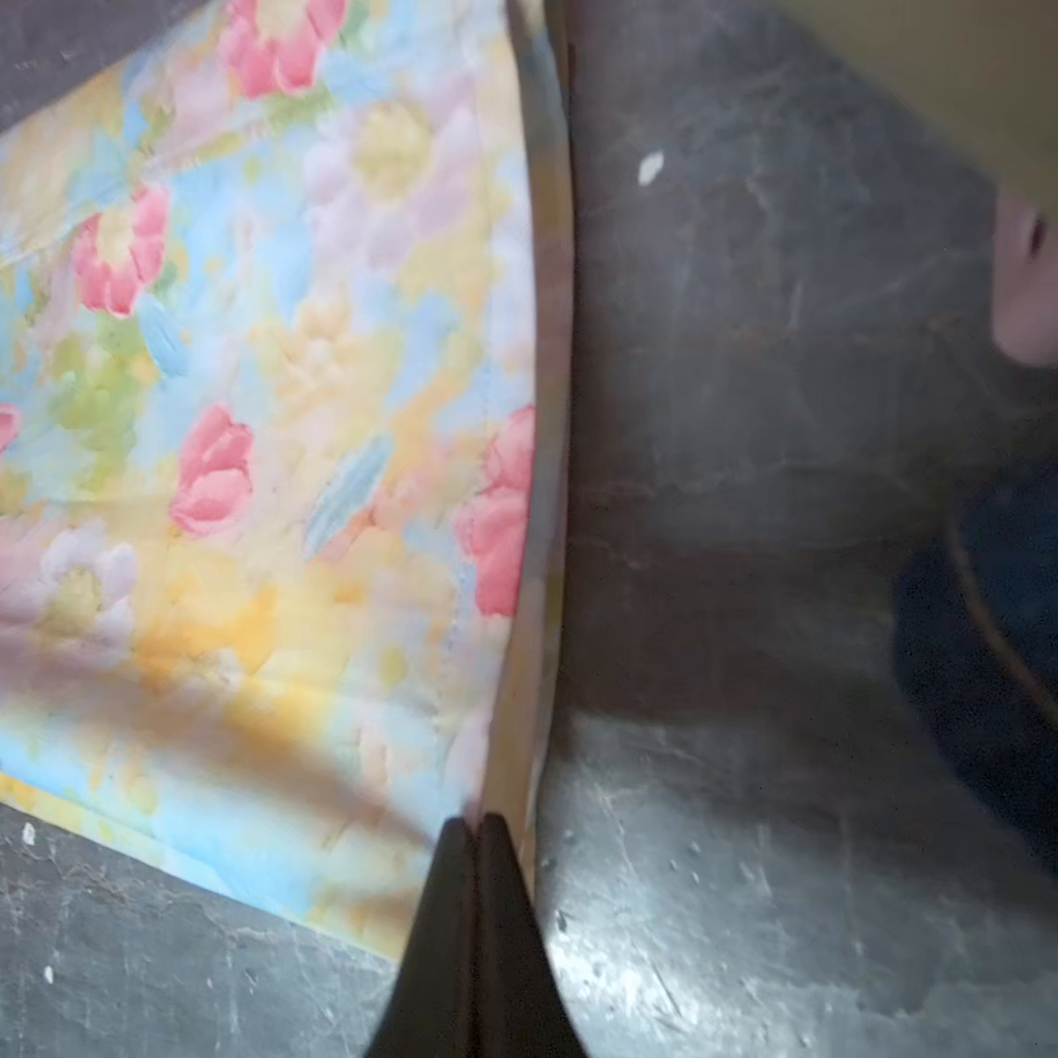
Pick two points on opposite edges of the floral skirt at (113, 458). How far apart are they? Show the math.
Physical size ≈ 22.2 cm
Opposite edges: (90, 837), (139, 52)
Size in pixels = √((139 - 90)² + (837 - 52)²) = 787 px
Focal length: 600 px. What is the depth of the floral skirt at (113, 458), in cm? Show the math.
Depth = focal length × physical size / size in pixels = 600 × 22.2 / 787 = 16.9 cm
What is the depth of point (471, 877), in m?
0.08
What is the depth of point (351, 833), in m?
0.12
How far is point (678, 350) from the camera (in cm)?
14.0
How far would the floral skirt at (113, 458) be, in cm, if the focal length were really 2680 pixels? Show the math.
Depth = focal length × physical size / size in pixels = 2680 × 22.2 / 787 = 75.6 cm
